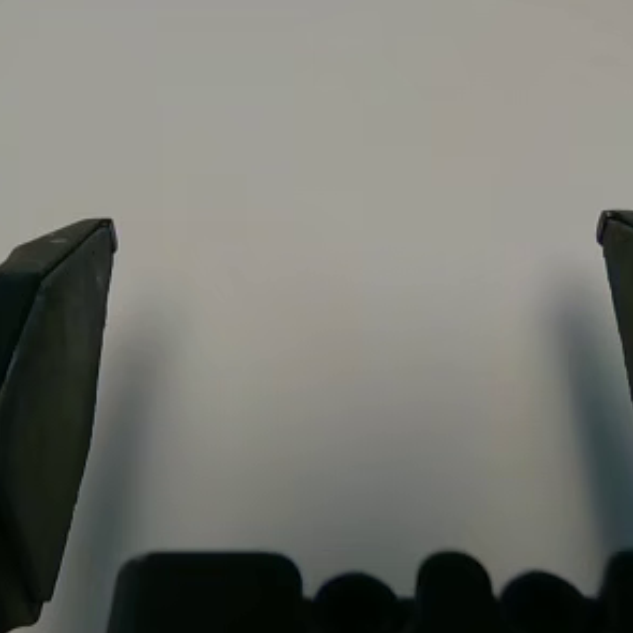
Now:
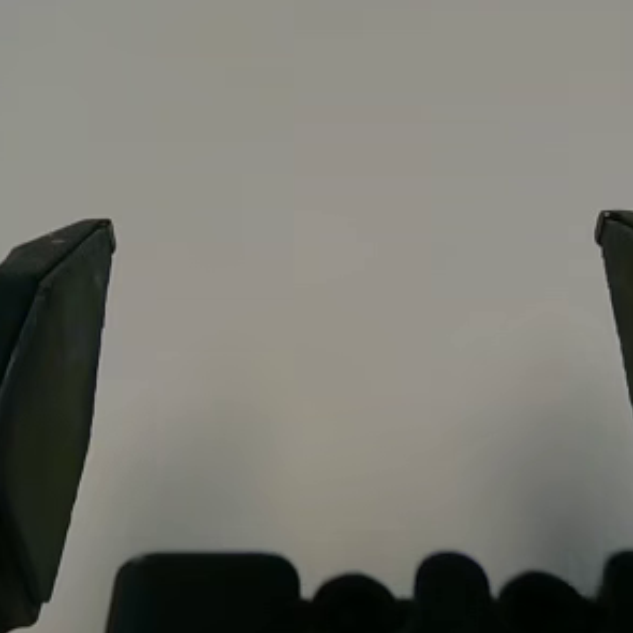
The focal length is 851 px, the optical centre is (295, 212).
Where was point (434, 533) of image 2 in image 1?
hidden
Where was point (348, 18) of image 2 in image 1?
out of view
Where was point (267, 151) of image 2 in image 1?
out of view
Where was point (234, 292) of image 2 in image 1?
out of view
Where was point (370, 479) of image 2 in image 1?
out of view
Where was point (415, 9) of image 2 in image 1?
out of view
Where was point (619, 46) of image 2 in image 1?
out of view
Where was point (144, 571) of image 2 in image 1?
on the gripper
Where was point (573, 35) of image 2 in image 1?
out of view
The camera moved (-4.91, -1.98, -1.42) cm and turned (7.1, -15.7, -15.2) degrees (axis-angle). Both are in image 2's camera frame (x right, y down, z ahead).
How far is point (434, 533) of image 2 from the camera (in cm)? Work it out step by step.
In image 1: hidden, so can't triangulate
Estimated depth ≈ 17.4 cm
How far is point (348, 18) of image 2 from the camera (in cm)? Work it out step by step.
In image 1: out of view, so can't triangulate
Estimated depth ≈ 32.4 cm
